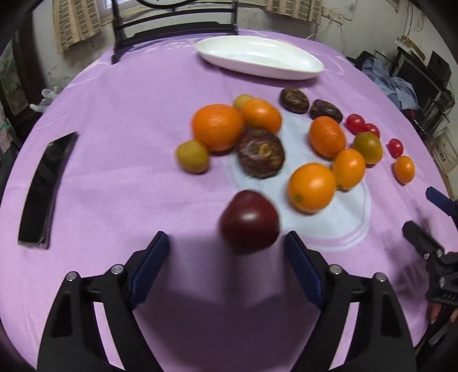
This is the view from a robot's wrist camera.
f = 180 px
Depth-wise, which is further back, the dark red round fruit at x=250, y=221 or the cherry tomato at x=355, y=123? cherry tomato
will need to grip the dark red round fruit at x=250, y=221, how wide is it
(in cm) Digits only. 3
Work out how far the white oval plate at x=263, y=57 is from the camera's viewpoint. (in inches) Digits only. 12
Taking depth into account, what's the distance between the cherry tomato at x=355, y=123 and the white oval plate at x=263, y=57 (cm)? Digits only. 25
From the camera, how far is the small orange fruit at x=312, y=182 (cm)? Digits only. 11
